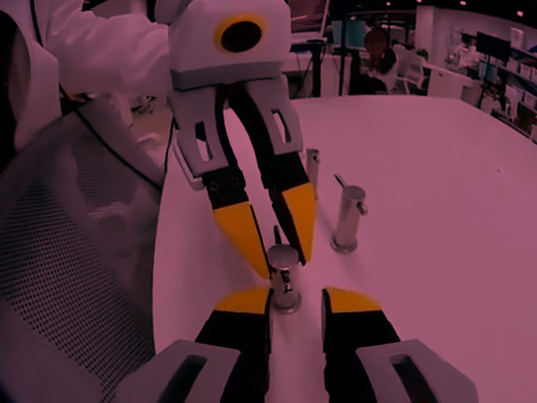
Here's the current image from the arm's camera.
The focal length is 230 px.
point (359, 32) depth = 139.5 cm.
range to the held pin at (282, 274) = 13.4 cm.
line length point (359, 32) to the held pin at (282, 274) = 203.7 cm.
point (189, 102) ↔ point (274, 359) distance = 18.3 cm.
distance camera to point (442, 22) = 278.1 cm.
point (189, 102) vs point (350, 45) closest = Point (189, 102).
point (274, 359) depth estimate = 13.7 cm.
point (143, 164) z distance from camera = 30.2 cm.
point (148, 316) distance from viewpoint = 19.6 cm.
